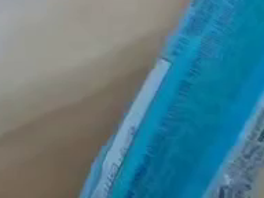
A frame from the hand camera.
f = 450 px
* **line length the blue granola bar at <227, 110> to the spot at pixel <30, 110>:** 0.051 m
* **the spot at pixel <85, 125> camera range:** 0.120 m
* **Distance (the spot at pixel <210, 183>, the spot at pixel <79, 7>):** 0.055 m
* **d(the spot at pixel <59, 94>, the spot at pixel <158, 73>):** 0.028 m
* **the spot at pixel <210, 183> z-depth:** 0.098 m
